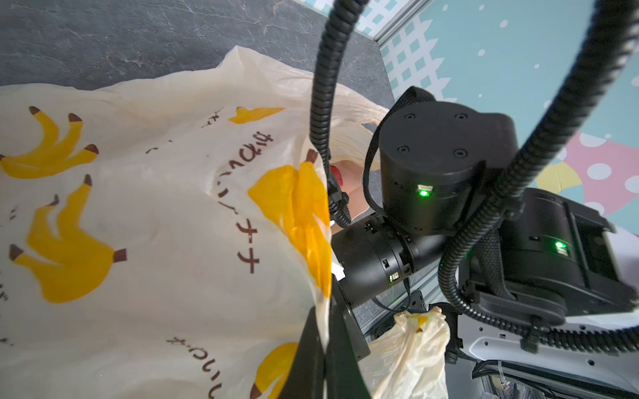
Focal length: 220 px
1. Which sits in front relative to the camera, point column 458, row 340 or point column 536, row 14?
Point column 458, row 340
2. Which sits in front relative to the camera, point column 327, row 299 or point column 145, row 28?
Point column 327, row 299
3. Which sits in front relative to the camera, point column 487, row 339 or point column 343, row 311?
Point column 343, row 311
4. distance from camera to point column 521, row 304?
~5.7 in
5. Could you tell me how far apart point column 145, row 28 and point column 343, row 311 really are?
~17.1 in
